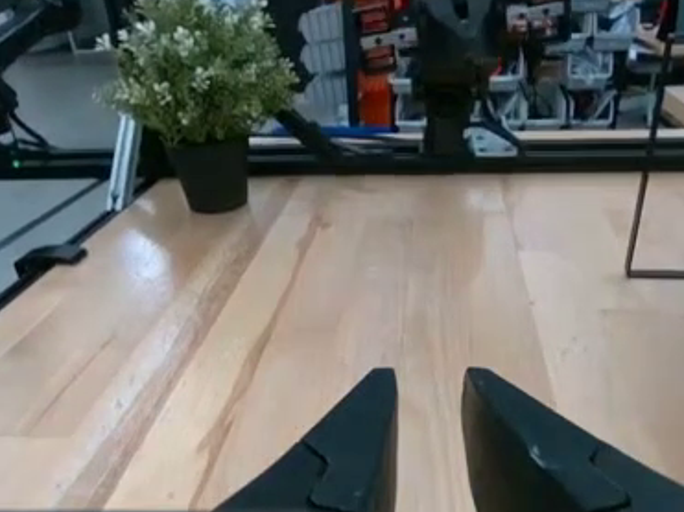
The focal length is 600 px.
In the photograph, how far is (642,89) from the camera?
2.392 m

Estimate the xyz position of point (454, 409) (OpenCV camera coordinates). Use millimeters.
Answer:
(67, 92, 347)

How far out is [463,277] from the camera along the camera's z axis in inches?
19.31

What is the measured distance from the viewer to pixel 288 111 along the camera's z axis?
714 millimetres

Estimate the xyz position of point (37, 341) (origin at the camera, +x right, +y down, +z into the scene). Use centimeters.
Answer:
(-22.4, 6.4, 44.4)

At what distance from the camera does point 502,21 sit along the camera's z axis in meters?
0.498

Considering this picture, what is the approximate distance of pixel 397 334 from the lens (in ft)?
1.384

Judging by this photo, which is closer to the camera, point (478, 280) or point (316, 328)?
point (316, 328)

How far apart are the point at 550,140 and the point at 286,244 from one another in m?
0.390

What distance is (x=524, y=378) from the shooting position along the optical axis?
367 mm

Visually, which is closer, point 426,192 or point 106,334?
point 106,334

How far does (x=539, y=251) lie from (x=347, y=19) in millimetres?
2333

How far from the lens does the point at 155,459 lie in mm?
332

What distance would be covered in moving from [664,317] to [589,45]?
2.008 m

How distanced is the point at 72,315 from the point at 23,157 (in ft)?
1.399

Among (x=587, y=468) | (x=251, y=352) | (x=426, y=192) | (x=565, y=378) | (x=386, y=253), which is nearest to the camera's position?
(x=587, y=468)

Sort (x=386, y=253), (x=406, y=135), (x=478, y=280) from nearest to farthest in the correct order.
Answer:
(x=478, y=280) < (x=386, y=253) < (x=406, y=135)

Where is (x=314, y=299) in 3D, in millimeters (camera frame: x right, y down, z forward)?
(-21, 35, 473)

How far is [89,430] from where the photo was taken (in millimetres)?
356

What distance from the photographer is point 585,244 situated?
532mm

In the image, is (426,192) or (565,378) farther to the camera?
(426,192)

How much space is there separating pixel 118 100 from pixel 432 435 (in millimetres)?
432

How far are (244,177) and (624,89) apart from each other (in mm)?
2087
